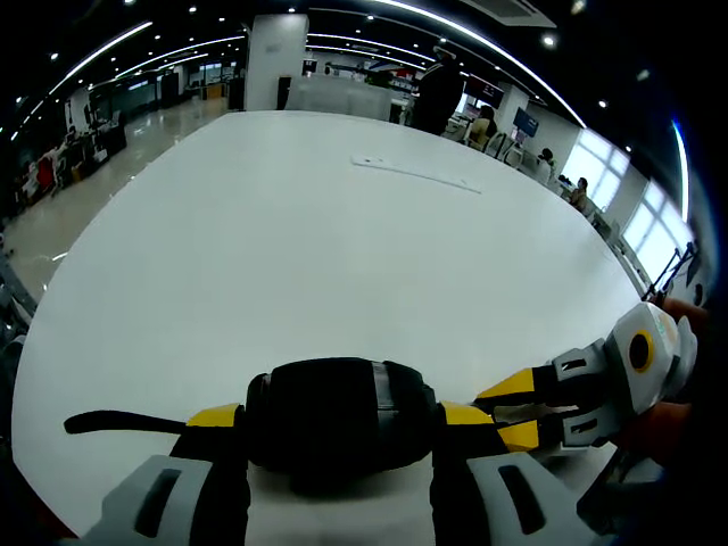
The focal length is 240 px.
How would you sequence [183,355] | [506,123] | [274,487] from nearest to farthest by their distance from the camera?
[274,487]
[183,355]
[506,123]

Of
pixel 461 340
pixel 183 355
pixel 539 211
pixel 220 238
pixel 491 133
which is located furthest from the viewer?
pixel 491 133

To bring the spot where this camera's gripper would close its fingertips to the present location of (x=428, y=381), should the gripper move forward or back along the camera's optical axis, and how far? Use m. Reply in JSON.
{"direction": "forward", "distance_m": 0.050}

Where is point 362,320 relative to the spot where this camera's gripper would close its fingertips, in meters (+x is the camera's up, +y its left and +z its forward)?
(0.033, -0.005, 0.076)

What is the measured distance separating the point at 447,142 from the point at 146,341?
1.085 metres

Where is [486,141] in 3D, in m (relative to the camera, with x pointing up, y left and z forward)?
(1.940, -1.784, 2.374)

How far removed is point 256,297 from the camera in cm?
18.6

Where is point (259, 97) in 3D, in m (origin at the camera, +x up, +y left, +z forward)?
(3.929, 1.867, 3.526)

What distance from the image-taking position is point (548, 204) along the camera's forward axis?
693mm

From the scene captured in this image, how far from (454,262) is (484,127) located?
11.086 ft

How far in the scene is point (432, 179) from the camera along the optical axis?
435 mm

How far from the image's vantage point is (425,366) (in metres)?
0.174

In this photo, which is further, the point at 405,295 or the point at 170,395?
the point at 405,295

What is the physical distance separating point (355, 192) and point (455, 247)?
157 mm

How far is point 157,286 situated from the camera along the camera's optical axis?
0.557 ft

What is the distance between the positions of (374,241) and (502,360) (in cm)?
18.1

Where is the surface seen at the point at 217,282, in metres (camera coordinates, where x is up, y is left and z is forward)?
(0.005, 0.115, 0.187)

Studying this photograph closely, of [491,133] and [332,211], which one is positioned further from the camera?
[491,133]

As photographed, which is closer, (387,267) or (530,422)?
(530,422)

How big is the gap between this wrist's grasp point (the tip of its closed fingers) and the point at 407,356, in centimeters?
7.4

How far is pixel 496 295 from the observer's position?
0.244 metres

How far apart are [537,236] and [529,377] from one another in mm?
428

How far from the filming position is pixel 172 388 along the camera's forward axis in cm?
12.3

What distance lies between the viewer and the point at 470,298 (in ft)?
0.760

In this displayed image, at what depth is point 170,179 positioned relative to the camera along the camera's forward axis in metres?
0.291

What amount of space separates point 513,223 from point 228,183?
20.66 inches

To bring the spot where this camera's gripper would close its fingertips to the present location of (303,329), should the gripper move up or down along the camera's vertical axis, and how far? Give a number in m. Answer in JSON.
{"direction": "up", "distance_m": 0.028}
